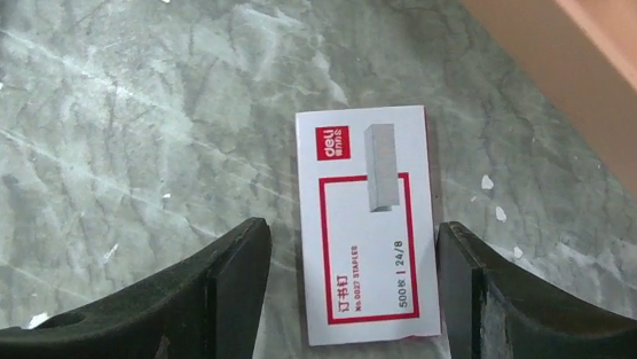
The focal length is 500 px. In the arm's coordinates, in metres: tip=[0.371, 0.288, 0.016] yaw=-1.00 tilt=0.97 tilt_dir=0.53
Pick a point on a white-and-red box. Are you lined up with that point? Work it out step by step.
White-and-red box: at (364, 166)
Where the gripper would land if lowered straight down: (353, 233)
Error right in the image ≈ 0.004 m
Error up in the image ≈ 0.020 m
Image right, in the arm's axes = (cos(yaw), sin(yaw)) = (cos(-1.00), sin(-1.00)) = (0.540, -0.841)
Image up, in the arm's axes = (-sin(yaw), cos(yaw)) = (0.841, 0.540)
Move = error right × image right + error up × image up = 0.004 × (0.540, -0.841) + 0.020 × (0.841, 0.540) = (0.019, 0.007) m
Goal = tip + move = (0.371, 0.288) + (0.019, 0.007) = (0.390, 0.295) m
Distance to move = √(0.019² + 0.007²) = 0.02025 m
Lined up (within 0.02 m)? 0.02025 ≥ 0.02, so no
